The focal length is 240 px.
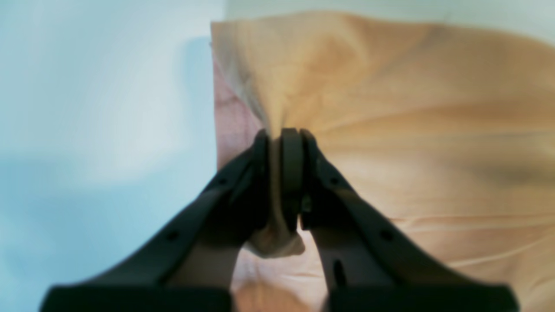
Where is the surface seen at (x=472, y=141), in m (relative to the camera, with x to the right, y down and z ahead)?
(0.123, -0.011, 0.151)

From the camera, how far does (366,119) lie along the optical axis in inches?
5.85

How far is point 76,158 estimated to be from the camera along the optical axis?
6.47 inches

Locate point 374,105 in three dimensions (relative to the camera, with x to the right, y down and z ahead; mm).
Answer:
(58, -33, 148)

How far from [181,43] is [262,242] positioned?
0.458 feet

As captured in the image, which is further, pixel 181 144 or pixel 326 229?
pixel 181 144

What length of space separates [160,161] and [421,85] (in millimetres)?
178

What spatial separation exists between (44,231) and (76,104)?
95 mm

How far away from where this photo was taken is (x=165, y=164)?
160 mm

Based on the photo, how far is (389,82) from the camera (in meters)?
0.147

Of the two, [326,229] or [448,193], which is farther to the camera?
[448,193]

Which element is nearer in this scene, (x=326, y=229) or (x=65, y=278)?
(x=326, y=229)

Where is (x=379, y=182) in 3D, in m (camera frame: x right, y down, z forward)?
(0.063, 0.015, 0.152)

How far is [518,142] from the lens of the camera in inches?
5.82

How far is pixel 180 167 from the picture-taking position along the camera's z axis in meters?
0.159

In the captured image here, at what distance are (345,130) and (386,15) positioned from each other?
7.7 cm

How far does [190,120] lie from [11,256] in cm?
17.1

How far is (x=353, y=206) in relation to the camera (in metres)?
0.072

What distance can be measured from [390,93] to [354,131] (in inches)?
1.30

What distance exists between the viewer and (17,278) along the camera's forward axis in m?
0.170

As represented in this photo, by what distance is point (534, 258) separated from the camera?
158mm
